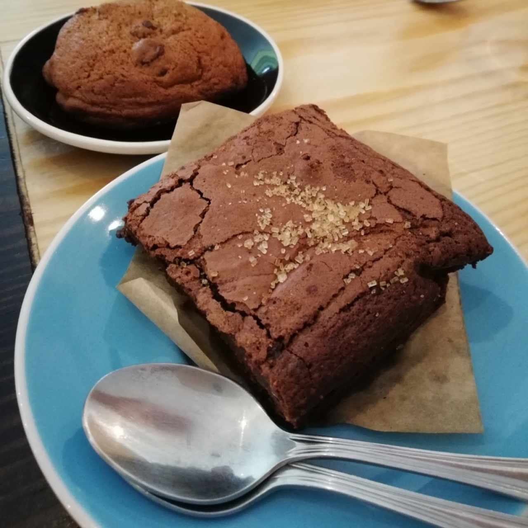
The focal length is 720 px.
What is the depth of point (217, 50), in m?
0.269
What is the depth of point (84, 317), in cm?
18.3
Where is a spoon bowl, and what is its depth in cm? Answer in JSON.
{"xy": [182, 431], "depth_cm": 16.8}
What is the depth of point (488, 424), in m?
0.174
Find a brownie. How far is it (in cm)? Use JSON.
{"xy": [305, 253], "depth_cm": 18.0}
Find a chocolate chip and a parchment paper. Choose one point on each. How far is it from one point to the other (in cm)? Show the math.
Chocolate chip: pixel (147, 50), depth: about 25.5 cm
Parchment paper: pixel (399, 379), depth: about 18.4 cm
Difference across the image: about 12.9 cm
Depth difference = 25.5 - 18.4 = 7.1 cm
Straight-line distance = sqrt(difference across the image^2 + depth difference^2) = sqrt(12.9^2 + 7.1^2) = 14.7 cm
